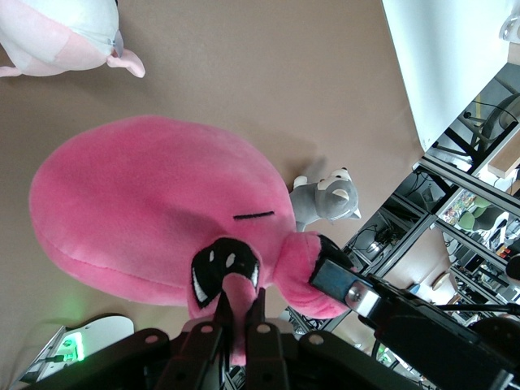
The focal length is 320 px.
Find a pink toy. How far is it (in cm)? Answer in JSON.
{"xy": [159, 210], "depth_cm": 19.5}
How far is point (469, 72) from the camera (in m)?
1.07
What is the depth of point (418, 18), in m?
0.78
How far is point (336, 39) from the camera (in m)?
0.67
